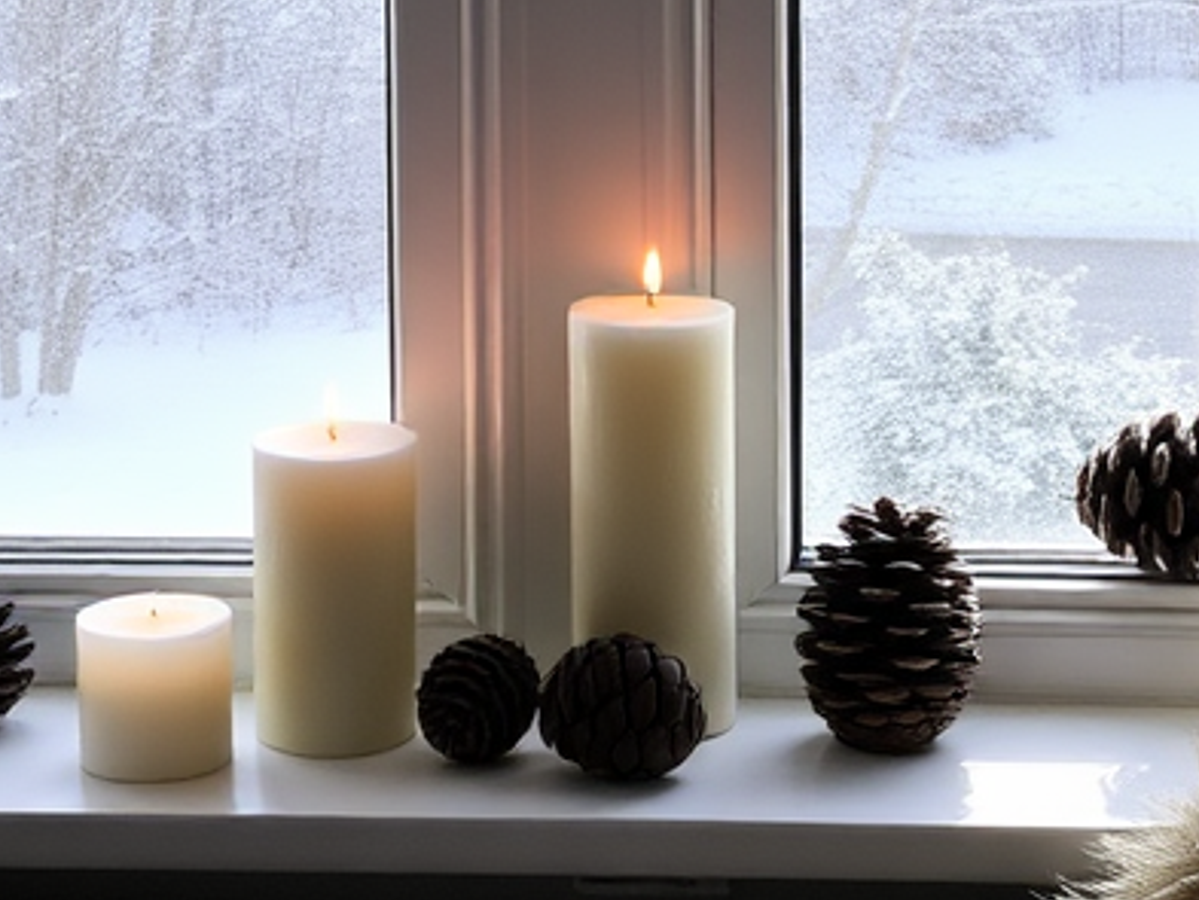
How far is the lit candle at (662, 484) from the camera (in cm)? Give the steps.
Opposite edges: (704, 295), (707, 731)
Real size ≈ 22.0 cm
Apparent size = √((707 − 704)² + (731 − 295)²) = 436 px
Focal length ≈ 3280 px
Depth = focal length × real size ÷ apparent size = 3280 × 22.0 ÷ 436 = 165.5 cm
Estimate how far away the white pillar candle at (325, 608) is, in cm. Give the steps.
Opposite edges: (335, 420), (335, 757)
Real size ≈ 16.9 cm
Apparent size = 757 − 420 = 337 px
Depth = focal length × real size ÷ apparent size = 3280 × 16.9 ÷ 337 = 164.5 cm
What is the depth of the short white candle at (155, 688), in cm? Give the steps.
Opposite edges: (155, 594), (155, 782)
Real size ≈ 9.3 cm
Apparent size = 782 − 594 = 188 px
Depth = focal length × real size ÷ apparent size = 3280 × 9.3 ÷ 188 = 162.3 cm
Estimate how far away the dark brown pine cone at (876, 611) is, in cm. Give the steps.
Opposite edges: (887, 496), (887, 756)
Real size ≈ 13.0 cm
Apparent size = 756 − 496 = 260 px
Depth = focal length × real size ÷ apparent size = 3280 × 13.0 ÷ 260 = 164.0 cm
